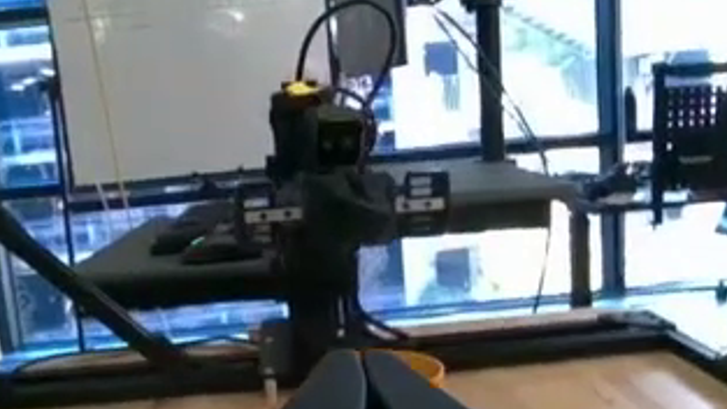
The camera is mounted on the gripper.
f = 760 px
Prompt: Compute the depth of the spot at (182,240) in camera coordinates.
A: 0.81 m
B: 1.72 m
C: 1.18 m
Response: C: 1.18 m

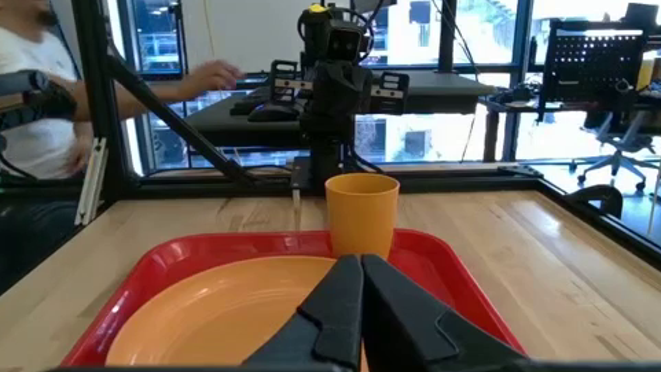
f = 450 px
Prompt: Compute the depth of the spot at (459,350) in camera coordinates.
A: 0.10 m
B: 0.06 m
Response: B: 0.06 m

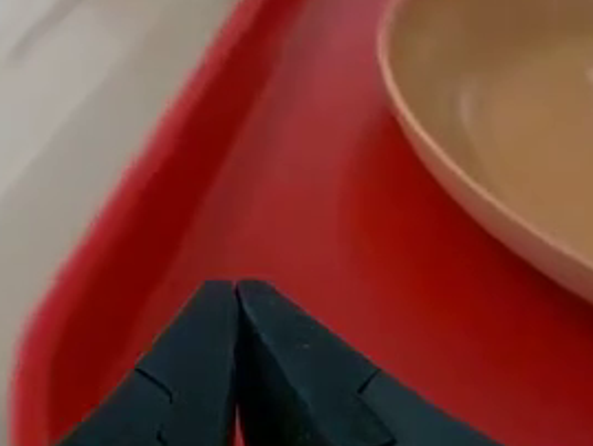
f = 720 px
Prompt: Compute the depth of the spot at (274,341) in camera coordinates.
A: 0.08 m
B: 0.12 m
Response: A: 0.08 m

